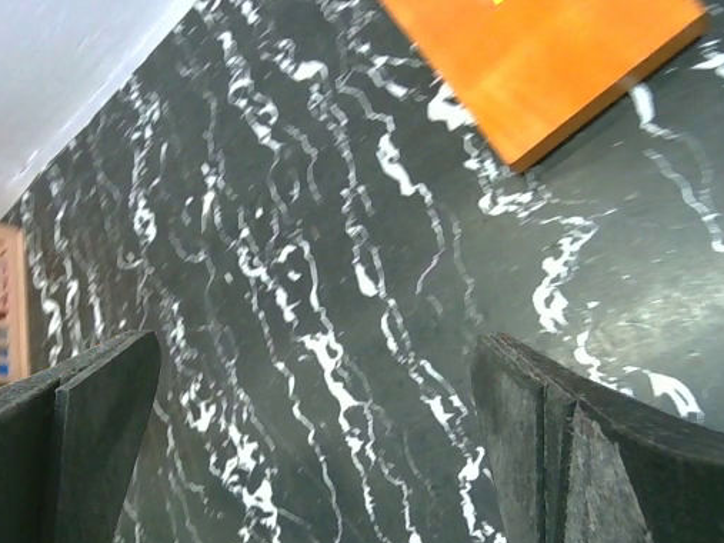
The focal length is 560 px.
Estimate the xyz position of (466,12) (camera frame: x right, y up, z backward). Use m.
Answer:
(0.066, 0.166, -0.362)

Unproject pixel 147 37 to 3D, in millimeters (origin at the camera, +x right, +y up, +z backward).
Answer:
(-226, 246, -584)

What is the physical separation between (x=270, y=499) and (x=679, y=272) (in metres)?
0.301

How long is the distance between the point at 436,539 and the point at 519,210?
0.202 m

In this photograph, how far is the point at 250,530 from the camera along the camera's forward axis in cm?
40.4

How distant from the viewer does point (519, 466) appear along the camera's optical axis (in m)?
0.115

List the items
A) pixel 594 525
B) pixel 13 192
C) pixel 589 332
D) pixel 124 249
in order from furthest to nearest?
pixel 13 192, pixel 124 249, pixel 589 332, pixel 594 525

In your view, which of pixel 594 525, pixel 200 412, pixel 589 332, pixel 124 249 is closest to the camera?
pixel 594 525

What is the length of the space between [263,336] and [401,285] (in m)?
0.123

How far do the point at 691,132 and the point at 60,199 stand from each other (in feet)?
2.023

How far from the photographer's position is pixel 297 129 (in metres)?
0.452

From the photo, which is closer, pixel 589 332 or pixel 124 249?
pixel 589 332

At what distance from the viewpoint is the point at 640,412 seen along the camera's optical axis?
0.299 feet

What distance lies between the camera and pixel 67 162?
0.638 m

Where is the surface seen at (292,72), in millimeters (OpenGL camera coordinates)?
(-58, 166, -467)

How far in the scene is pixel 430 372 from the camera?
353 mm

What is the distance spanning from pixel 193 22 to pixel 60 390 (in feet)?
1.785

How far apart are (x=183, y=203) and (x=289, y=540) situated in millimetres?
302

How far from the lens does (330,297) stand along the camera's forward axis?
0.404 meters

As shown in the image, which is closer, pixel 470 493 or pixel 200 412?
pixel 470 493

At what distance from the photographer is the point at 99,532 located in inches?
4.38

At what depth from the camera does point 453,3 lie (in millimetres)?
369

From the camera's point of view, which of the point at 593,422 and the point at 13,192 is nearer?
the point at 593,422
